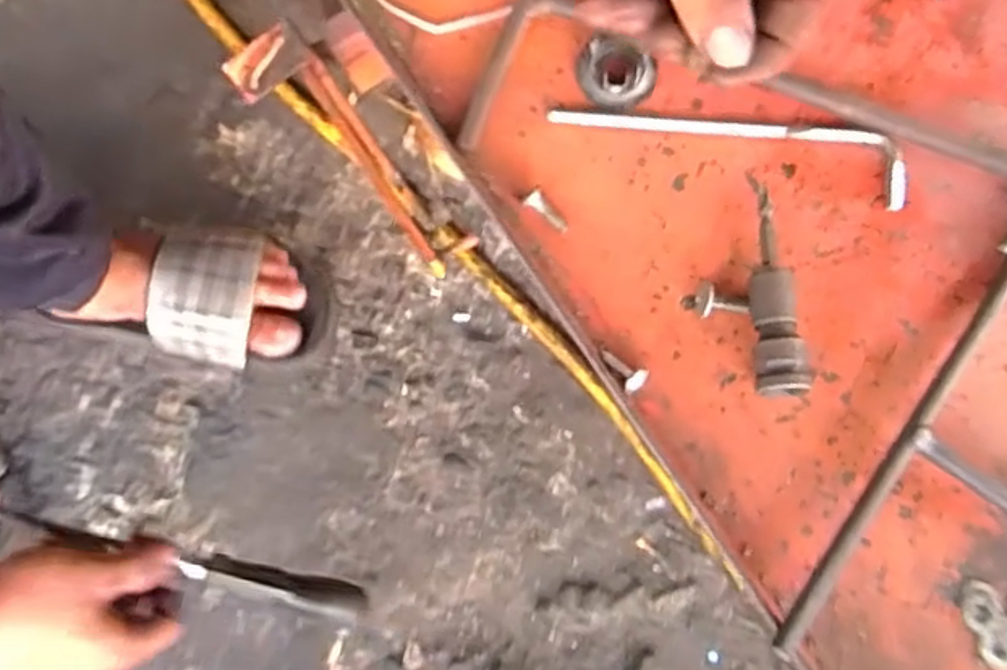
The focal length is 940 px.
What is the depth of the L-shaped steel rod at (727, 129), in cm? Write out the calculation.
Edge pixels: (548, 111), (905, 204)
Actual size ≈ 15.8 cm
Size in the image = sqrt((905 - 548)^2 + (204 - 111)^2) = 369 px
Depth = focal length * actual size / size in the image = 940 * 15.8 / 369 = 40.2 cm
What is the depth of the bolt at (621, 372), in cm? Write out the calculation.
Edge pixels: (599, 353), (648, 379)
Actual size ≈ 2.2 cm
Size in the image = sqrt((648 - 599)^2 + (379 - 353)^2) = 55 px
Depth = focal length * actual size / size in the image = 940 * 2.2 / 55 = 37.6 cm
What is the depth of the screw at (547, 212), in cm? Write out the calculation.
Edge pixels: (531, 190), (565, 232)
Actual size ≈ 2.2 cm
Size in the image = sqrt((565 - 531)^2 + (232 - 190)^2) = 54 px
Depth = focal length * actual size / size in the image = 940 * 2.2 / 54 = 38.3 cm
